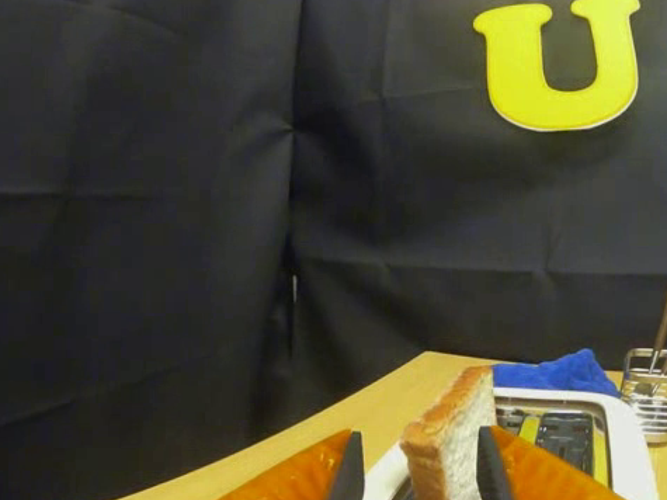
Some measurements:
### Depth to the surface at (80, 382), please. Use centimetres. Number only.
69.0

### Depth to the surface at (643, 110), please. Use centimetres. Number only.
59.3

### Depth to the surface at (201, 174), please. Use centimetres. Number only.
88.4

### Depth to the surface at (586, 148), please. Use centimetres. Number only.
66.3

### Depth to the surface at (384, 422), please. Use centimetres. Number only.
55.2

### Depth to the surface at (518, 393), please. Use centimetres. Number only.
25.8

